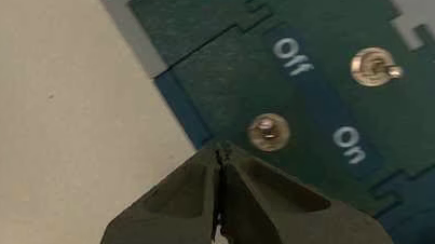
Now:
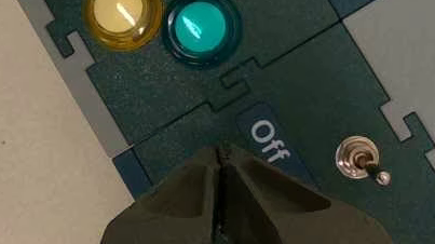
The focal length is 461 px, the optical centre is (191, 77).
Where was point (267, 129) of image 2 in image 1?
[289, 45]
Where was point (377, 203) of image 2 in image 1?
[390, 107]
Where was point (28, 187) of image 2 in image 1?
[74, 136]
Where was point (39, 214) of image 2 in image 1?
[85, 160]
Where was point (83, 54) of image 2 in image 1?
out of view
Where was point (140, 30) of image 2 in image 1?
out of view
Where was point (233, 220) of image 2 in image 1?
on the gripper
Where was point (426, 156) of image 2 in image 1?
out of view
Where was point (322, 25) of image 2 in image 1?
out of view
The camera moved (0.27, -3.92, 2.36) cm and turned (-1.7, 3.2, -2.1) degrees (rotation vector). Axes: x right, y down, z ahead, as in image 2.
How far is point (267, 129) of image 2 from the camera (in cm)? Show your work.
Match in image 1: (289, 45)
Lens distortion: small
With the camera's turn undone = (289, 45) rotated by (1.7, -3.2, 2.1) degrees = (264, 35)
Parallax in y = 35 − 129 = -94 px
Pixels from centre = 35 − 77 = -42 px
Depth = (focal length × move down − pixels from centre × move ahead) ÷ parallax = (461 × (-3.92) − (-42) × 2.36) ÷ (-94) = (-1807.12 − (-99.12)) ÷ (-94) = -1708 ÷ (-94) = 18.2 cm
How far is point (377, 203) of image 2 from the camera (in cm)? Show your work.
Match in image 1: (390, 107)
Lens distortion: small
With the camera's turn undone = (390, 107) rotated by (1.7, -3.2, 2.1) degrees = (359, 99)
Parallax in y = 99 − 203 = -104 px
Pixels from centre = 99 − 77 = 22 px
Depth = (focal length × move down − pixels from centre × move ahead) ÷ parallax = (461 × (-3.92) − 22 × 2.36) ÷ (-104) = (-1807.12 − 51.92) ÷ (-104) = -1859.04 ÷ (-104) = 17.9 cm
